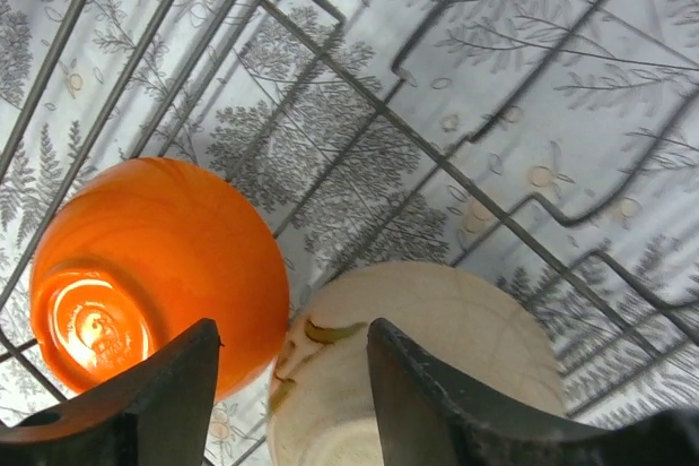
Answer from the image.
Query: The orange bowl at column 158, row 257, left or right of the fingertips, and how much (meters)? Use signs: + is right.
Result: -0.047
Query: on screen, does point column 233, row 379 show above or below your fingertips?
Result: below
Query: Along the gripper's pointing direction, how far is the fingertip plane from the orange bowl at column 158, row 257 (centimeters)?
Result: 3.2
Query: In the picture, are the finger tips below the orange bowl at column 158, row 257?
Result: yes
